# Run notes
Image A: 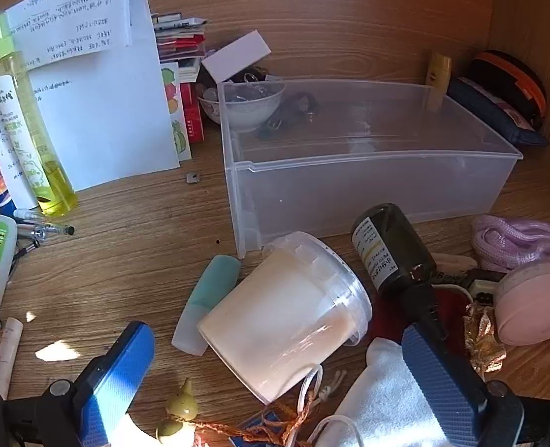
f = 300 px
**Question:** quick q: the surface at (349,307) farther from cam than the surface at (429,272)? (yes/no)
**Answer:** no

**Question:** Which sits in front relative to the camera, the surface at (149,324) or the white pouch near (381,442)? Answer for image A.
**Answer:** That's the white pouch near (381,442).

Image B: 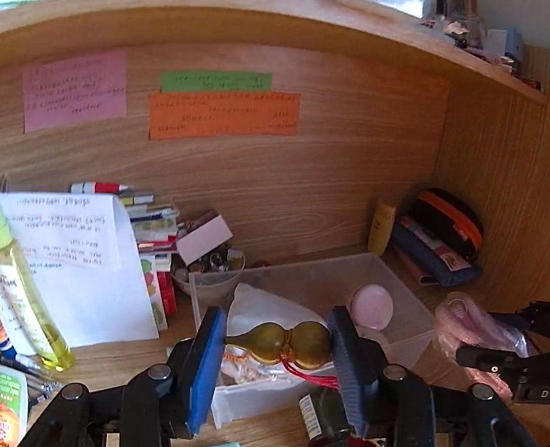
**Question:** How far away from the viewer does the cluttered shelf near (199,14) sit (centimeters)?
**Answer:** Somewhere near 20.0 centimeters.

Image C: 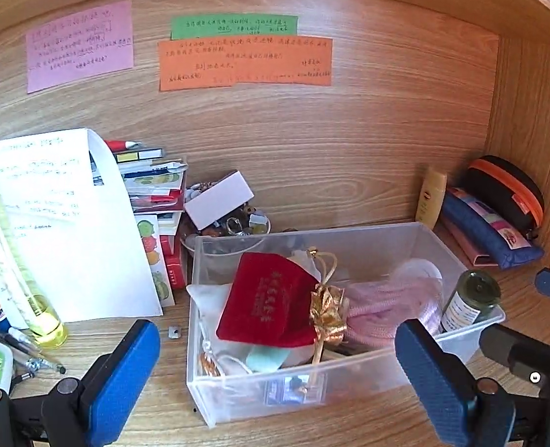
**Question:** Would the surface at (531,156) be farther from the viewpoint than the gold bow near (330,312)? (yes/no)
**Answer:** yes

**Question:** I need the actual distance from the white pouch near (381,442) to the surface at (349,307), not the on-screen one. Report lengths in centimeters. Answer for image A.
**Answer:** Just about 6.2 centimeters.

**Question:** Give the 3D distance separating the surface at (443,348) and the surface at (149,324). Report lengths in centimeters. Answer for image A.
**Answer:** Roughly 16.8 centimeters.

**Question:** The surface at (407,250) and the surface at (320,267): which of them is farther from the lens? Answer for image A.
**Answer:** The surface at (407,250) is further.

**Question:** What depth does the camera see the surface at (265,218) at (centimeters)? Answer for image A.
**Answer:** Looks like 20.1 centimeters.

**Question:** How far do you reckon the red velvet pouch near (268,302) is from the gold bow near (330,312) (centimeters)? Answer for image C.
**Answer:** approx 4.6 centimeters

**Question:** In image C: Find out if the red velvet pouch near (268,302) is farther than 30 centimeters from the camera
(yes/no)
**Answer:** no

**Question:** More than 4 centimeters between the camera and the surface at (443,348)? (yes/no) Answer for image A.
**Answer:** yes

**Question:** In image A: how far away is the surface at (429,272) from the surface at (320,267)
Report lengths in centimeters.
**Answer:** About 8.1 centimeters apart.

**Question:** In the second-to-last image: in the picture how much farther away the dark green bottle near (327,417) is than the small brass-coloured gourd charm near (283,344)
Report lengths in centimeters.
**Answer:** It's 12.1 centimeters deeper.

